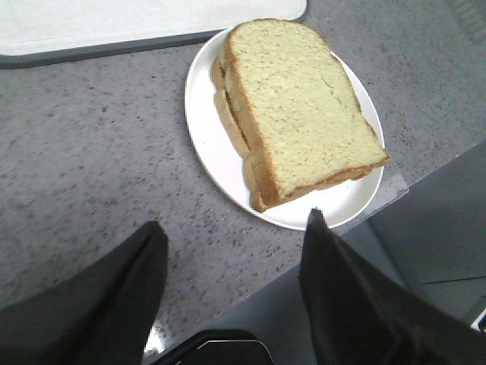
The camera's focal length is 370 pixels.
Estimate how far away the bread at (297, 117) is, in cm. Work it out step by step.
Actual size ≈ 14.4 cm
Opposite edges: (262, 19), (322, 187)
Size in the image = √((322 − 262)² + (187 − 19)²) = 178 px
Depth = focal length × actual size ÷ size in the image = 370 × 14.4 ÷ 178 = 29.9 cm
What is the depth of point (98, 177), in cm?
24.1
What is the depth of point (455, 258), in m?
1.056
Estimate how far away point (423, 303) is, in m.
0.076
